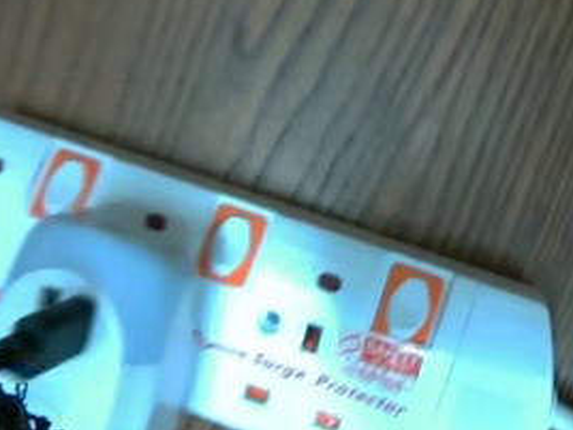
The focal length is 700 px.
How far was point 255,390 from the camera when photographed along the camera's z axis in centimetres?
21.0

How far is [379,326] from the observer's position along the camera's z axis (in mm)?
196

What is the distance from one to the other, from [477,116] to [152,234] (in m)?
0.103

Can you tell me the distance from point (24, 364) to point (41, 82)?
0.110 meters

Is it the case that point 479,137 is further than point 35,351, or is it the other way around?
point 479,137

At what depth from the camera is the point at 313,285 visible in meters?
0.202

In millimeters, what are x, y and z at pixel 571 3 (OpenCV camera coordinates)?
(84, -63, 192)

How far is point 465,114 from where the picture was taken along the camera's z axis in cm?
20.6

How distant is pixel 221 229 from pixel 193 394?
5.0 cm

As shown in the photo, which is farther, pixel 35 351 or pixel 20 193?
pixel 20 193

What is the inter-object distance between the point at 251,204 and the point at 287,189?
19 millimetres

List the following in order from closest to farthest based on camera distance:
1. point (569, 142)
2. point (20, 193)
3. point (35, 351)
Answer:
point (35, 351), point (569, 142), point (20, 193)

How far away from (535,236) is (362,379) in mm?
68

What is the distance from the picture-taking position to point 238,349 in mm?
210

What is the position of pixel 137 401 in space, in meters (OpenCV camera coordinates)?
(-0.036, 0.046, 0.184)

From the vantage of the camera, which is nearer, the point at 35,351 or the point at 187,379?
the point at 35,351

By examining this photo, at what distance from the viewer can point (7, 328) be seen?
0.628 feet

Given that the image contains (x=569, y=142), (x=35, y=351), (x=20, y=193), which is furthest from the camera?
(x=20, y=193)

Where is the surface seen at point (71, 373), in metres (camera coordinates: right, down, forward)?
(-0.051, 0.039, 0.183)

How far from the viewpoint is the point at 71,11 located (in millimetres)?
239

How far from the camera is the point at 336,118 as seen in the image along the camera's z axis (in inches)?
8.57

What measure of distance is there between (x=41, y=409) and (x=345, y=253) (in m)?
0.087

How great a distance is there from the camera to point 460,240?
0.212m
